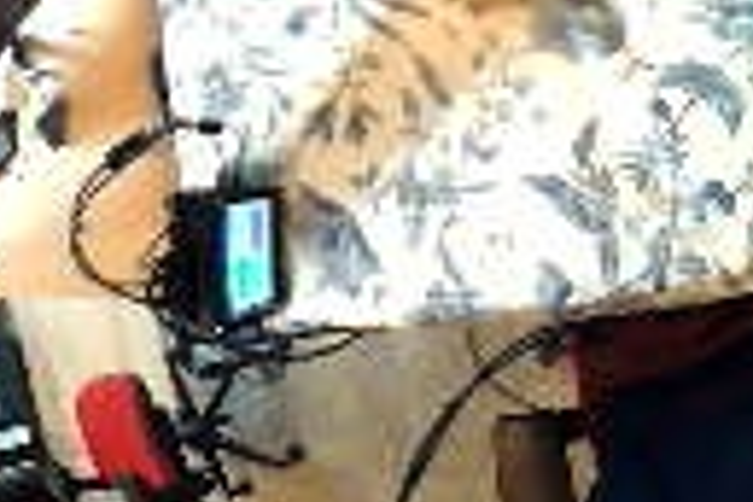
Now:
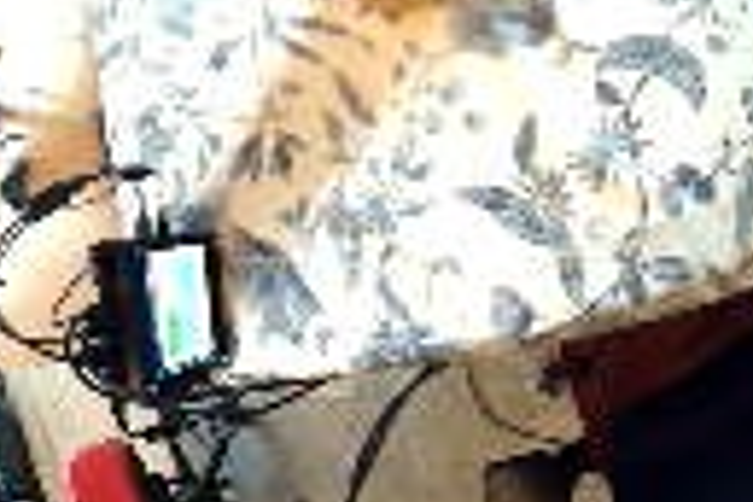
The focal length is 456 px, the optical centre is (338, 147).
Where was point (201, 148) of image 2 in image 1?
[272, 108]
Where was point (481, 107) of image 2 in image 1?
[549, 104]
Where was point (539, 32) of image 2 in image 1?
[610, 44]
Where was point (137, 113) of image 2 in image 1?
[203, 66]
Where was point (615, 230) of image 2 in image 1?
[650, 227]
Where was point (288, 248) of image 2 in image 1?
[355, 209]
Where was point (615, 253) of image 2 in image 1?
[646, 247]
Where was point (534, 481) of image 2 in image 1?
[536, 444]
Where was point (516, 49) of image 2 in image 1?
[588, 57]
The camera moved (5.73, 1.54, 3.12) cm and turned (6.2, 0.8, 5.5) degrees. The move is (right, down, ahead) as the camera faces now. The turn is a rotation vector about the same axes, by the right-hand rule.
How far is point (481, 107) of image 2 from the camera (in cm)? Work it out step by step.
Match in image 1: (549, 104)
Lens distortion: too large to triangulate
Depth by eye ≈ 30.1 cm
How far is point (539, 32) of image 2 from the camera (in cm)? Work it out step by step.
Match in image 1: (610, 44)
Lens distortion: too large to triangulate
Depth by eye ≈ 28.4 cm
